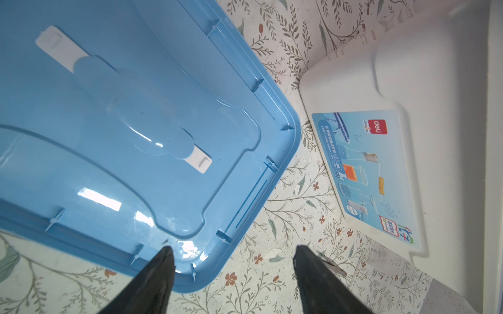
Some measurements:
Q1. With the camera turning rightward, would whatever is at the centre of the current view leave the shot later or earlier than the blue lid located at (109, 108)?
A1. later

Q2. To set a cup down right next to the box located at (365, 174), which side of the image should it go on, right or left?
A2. right

